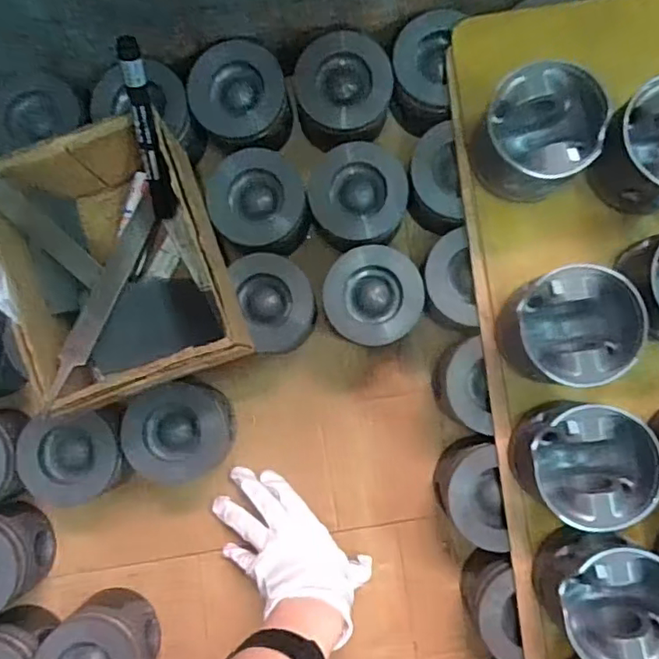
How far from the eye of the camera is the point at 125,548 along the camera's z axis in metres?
0.608

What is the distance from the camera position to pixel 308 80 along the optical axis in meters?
0.551

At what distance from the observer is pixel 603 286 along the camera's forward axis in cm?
45.4

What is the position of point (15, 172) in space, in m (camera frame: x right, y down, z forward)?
(-0.246, -0.123, 0.464)

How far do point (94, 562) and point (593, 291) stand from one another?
536 millimetres

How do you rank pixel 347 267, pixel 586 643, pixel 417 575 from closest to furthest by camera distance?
pixel 586 643, pixel 347 267, pixel 417 575

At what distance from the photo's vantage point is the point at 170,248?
1.742ft

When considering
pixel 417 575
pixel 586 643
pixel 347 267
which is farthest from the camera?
pixel 417 575

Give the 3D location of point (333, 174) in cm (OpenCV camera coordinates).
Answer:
(0.4, -14.0, 53.6)

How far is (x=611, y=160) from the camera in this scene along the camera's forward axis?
0.475 m

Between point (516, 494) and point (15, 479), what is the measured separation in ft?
1.453

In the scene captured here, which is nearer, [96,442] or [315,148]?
[96,442]

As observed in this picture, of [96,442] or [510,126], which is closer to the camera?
[510,126]

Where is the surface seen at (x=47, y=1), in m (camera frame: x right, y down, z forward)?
(-0.225, -0.263, 0.474)

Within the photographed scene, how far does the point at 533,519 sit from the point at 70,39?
1.850ft

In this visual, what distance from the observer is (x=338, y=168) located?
0.535 metres

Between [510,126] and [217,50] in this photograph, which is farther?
[217,50]

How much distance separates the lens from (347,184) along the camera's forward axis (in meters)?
0.540

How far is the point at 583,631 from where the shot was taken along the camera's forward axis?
1.445ft

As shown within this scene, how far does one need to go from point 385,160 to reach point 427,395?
0.231 metres

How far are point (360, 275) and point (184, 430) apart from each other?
212mm

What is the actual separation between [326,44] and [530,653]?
0.554m

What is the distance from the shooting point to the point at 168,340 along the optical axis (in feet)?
1.697
